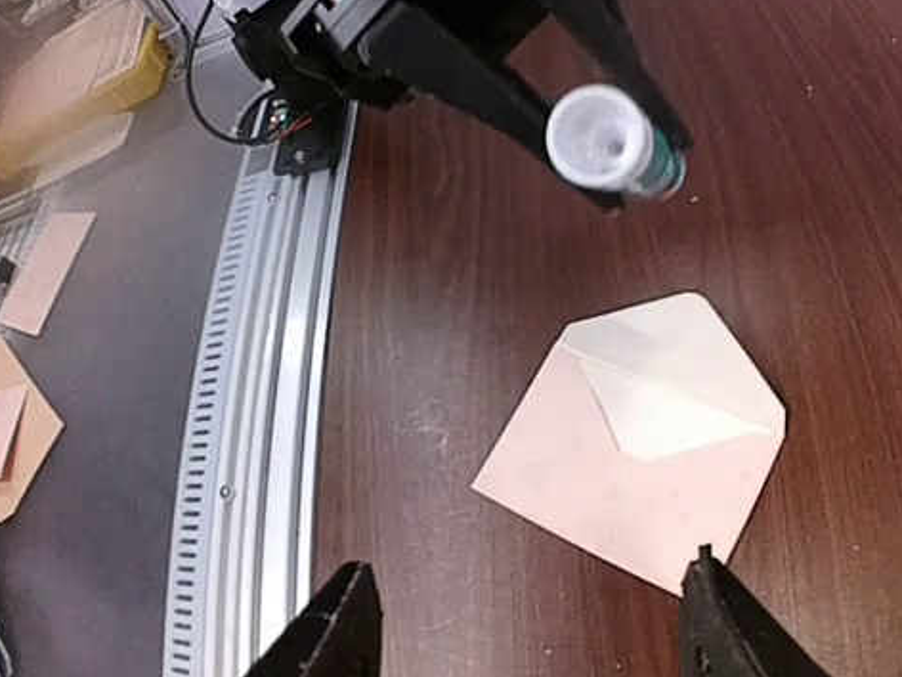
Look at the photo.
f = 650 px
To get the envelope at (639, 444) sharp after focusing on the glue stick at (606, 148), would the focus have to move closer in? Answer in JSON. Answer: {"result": "no"}
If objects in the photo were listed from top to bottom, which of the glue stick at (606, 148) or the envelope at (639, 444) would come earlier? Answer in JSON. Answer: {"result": "the glue stick"}
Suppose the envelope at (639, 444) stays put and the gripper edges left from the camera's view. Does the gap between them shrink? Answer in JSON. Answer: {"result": "no"}
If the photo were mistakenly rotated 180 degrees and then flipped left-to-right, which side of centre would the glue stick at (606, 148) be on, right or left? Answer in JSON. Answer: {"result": "right"}
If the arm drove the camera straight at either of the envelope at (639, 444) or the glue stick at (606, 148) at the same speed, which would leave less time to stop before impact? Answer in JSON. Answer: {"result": "the glue stick"}
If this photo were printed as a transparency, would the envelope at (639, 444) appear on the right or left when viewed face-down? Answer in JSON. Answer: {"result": "left"}
